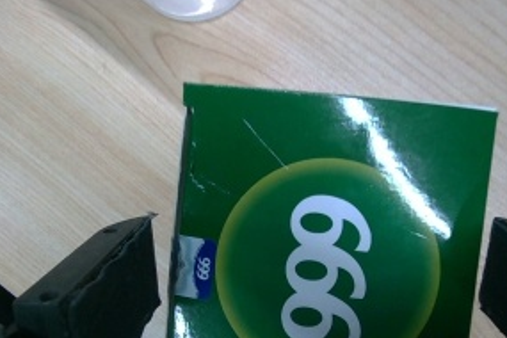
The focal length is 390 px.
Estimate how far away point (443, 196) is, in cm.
9.2
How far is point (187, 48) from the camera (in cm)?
16.9
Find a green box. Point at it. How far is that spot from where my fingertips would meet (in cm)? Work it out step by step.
Where the fingertips would meet: pixel (314, 232), depth: about 11.2 cm
Green box: pixel (329, 209), depth: about 9.3 cm
Forward = object depth - fingertip depth = 9.3 - 11.2 = -1.9 cm
Right of the fingertips: about 0.2 cm
Down from the fingertips: about -0.7 cm
Straight-line distance = sqrt(forward^2 + right^2 + down^2) = sqrt((-1.9)^2 + 0.2^2 + (-0.7)^2) = 2.0 cm
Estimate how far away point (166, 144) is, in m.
0.171
